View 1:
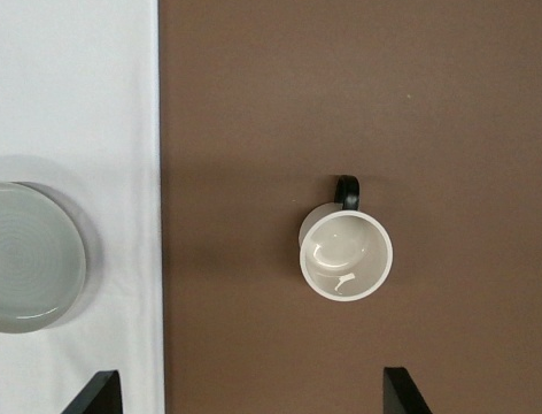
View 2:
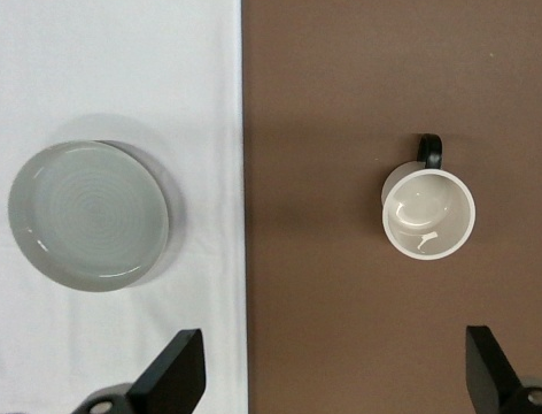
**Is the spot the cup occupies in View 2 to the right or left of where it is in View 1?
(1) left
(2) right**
(2) right

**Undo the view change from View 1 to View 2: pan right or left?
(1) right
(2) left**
(1) right

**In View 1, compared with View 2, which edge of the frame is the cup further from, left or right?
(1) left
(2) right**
(2) right

